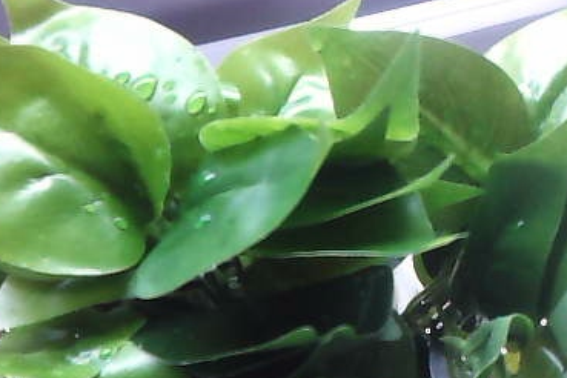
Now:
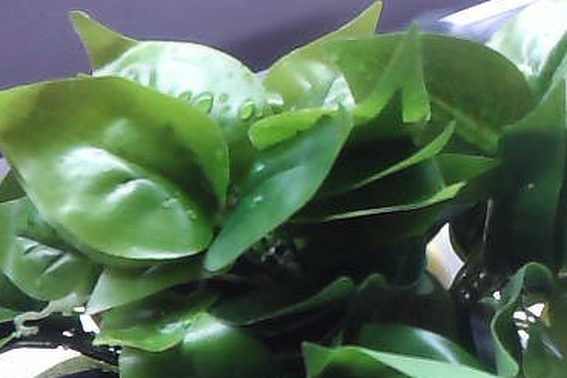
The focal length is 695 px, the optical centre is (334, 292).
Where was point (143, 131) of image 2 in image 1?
[67, 116]
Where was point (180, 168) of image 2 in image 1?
[109, 165]
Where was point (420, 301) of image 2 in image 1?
[380, 346]
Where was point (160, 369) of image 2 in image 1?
out of view
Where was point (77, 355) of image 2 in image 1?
out of view
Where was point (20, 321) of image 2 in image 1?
out of view
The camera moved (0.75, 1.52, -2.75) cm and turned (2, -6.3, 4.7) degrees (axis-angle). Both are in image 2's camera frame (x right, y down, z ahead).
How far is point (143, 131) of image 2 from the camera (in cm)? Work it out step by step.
In image 1: (67, 116)
Lens distortion: small
With the camera's turn undone = (67, 116) rotated by (-2, 6.3, -4.7) degrees = (141, 166)
Disparity in y = 166 − 131 = 35 px
Pixels from centre = 166 − 292 = -126 px
Depth = (focal length × move down − pixels from centre × move ahead) / disparity = (695 × 1.52 − (-126) × (-2.75)) / 35 = (1056.4 − 346.5) / 35 = 709.9 / 35 = 20.3 cm
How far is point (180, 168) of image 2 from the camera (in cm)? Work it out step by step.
In image 1: (109, 165)
Lens distortion: small
With the camera's turn undone = (109, 165) rotated by (-2, 6.3, -4.7) degrees = (183, 208)
Disparity in y = 208 − 168 = 40 px
Pixels from centre = 208 − 292 = -84 px
Depth = (focal length × move down − pixels from centre × move ahead) / disparity = (695 × 1.52 − (-84) × (-2.75)) / 40 = (1056.4 − 231) / 40 = 825.4 / 40 = 20.6 cm
